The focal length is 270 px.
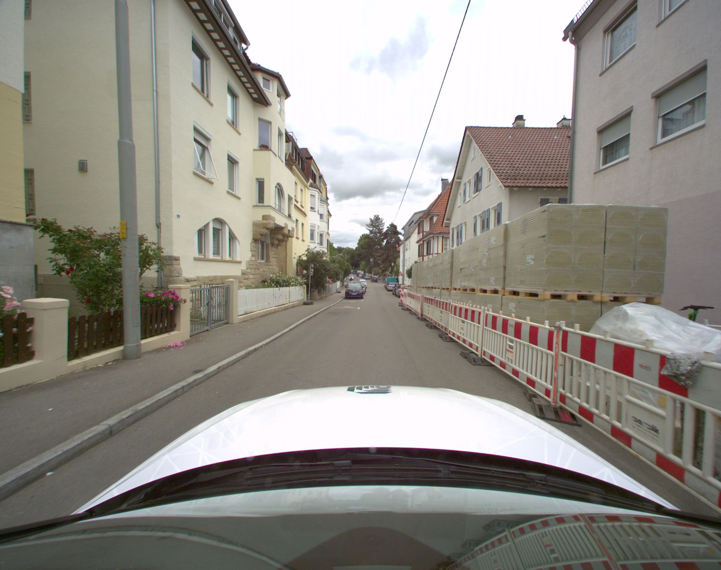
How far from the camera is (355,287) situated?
27175mm

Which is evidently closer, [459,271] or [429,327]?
[459,271]

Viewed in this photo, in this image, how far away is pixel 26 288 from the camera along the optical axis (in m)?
5.14

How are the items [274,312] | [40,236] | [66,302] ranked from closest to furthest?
[66,302] < [40,236] < [274,312]

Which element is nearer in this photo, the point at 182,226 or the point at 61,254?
the point at 61,254

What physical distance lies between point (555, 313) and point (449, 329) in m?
3.63

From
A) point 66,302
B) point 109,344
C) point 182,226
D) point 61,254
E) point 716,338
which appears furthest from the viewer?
point 182,226

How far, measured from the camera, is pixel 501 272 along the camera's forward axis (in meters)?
5.11

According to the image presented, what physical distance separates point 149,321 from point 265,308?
6464 mm

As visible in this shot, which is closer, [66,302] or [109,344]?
[66,302]

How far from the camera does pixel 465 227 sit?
2006 cm

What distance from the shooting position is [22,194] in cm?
515

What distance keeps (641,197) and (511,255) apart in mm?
5064

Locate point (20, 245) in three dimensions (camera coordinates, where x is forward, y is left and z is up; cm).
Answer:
(507, 648, 71)

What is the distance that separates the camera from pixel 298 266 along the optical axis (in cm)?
2462

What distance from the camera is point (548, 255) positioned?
12.7ft

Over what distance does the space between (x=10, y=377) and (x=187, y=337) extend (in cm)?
325

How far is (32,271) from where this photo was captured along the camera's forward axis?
523 cm

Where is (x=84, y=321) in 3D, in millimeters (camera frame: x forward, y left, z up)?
(4394, 4577, -609)

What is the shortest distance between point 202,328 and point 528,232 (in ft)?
26.8

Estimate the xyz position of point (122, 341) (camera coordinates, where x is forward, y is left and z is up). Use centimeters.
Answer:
(512, 461, -108)

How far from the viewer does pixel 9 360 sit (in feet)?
11.5

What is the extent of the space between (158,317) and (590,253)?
824 centimetres
